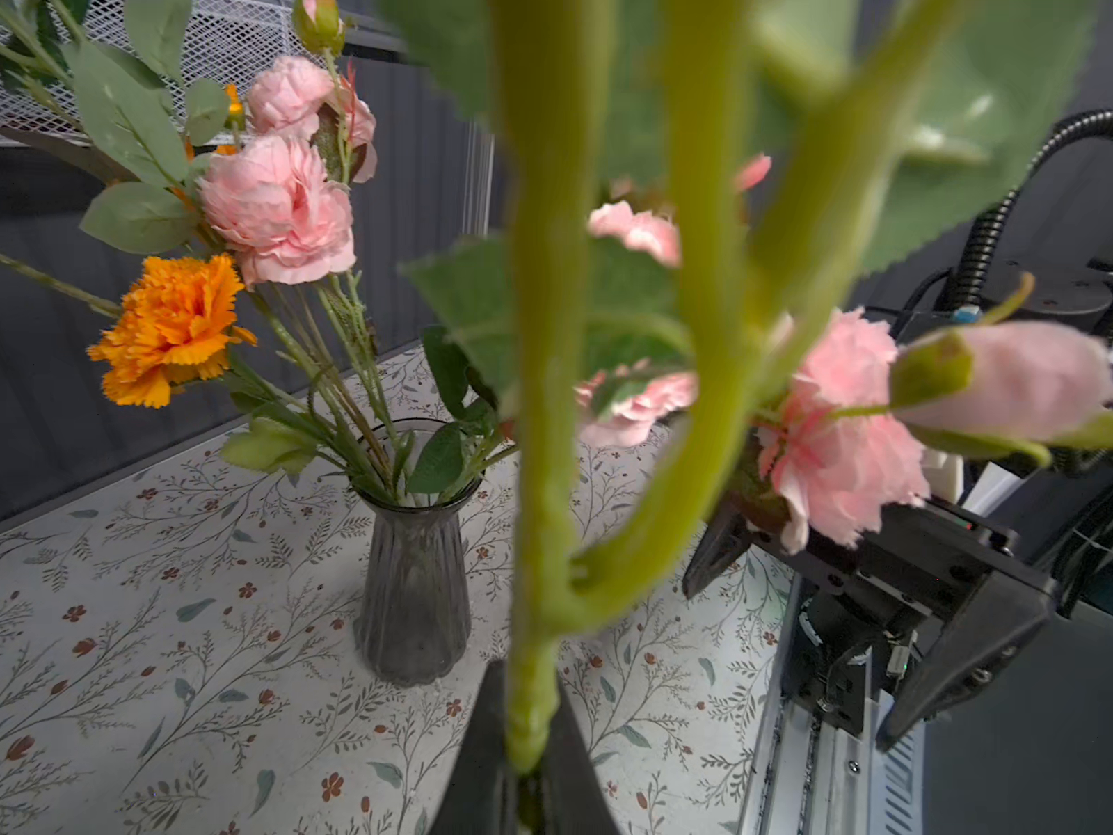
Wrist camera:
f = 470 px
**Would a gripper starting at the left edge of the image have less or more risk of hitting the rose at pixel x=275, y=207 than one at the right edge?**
more

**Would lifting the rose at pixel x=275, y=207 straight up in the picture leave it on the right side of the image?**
no

